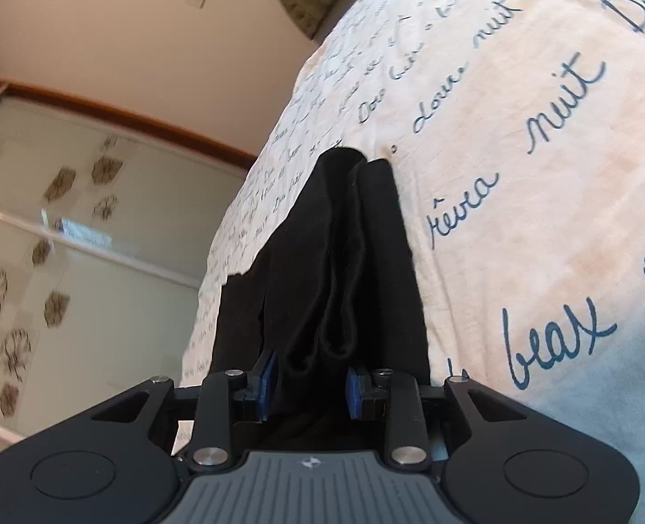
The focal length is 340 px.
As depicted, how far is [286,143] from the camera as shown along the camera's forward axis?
0.477 m

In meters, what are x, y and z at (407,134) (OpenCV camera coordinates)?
(0.047, -0.072, 0.174)

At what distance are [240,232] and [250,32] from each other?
1111 millimetres

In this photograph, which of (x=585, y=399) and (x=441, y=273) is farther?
(x=441, y=273)

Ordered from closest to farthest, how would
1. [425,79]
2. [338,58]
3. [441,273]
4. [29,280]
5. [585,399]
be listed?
[585,399] → [441,273] → [425,79] → [338,58] → [29,280]

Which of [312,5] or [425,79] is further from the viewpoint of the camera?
[312,5]

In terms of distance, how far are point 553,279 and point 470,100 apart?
0.094 m

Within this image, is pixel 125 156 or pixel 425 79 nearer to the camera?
pixel 425 79

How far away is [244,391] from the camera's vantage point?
9.0cm

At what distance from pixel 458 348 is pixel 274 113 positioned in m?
1.583

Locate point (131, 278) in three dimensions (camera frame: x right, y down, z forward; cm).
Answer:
(-70.8, 5.2, 110.0)

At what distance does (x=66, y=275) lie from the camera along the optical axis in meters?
0.962

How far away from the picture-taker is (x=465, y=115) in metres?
0.131

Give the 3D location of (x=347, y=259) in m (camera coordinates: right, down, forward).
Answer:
(0.011, -0.001, 0.144)

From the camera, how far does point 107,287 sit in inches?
40.67

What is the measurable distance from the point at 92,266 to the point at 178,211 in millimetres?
466

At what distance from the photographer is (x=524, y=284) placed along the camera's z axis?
0.088 m

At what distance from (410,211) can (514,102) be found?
0.067 metres

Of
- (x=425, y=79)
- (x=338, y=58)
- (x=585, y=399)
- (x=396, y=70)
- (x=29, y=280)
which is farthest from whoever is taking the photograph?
(x=29, y=280)

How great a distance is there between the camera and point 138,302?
1.072 m

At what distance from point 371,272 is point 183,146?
1.718 metres

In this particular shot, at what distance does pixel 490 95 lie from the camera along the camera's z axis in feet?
0.385

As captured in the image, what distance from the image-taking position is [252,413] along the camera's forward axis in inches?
3.43
